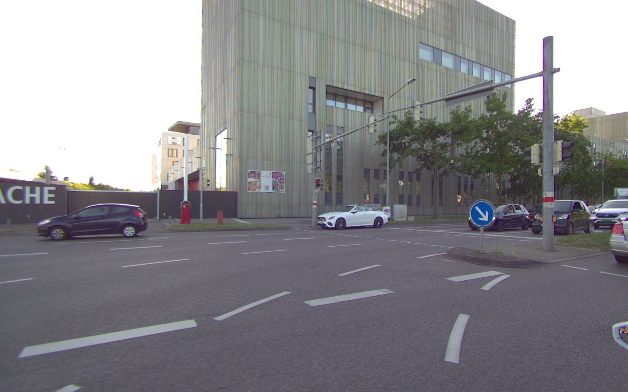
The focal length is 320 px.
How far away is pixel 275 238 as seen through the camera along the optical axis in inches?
500

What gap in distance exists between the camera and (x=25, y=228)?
16.6 meters

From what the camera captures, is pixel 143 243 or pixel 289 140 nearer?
pixel 143 243

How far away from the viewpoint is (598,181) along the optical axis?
45940 millimetres

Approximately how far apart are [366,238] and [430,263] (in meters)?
5.24

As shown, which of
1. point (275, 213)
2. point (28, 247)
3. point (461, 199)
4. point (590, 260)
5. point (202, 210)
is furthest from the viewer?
point (461, 199)

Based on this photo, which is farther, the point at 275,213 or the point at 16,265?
the point at 275,213

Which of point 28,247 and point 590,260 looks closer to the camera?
point 590,260

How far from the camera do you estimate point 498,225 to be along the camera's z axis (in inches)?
657

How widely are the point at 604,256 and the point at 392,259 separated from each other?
5159 mm

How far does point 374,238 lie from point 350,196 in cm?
1971

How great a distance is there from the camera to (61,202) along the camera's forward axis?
20.8 metres

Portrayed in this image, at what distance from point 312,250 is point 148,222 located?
8.98m

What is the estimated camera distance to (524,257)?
293 inches

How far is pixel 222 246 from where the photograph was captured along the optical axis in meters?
10.2

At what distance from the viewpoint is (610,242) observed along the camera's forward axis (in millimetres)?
7167

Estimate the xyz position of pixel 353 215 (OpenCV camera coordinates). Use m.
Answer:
(2.22, 1.01, 19.28)

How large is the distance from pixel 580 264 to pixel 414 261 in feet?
13.0

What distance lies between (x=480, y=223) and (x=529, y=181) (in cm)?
4123

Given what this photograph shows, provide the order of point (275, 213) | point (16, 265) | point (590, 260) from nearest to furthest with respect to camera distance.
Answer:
point (16, 265) < point (590, 260) < point (275, 213)

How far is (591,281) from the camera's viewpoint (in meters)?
6.01

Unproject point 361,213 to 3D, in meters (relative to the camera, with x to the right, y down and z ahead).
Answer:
(2.76, 0.87, 19.66)

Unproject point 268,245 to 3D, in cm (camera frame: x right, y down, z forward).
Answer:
(-157, 147, 1041)
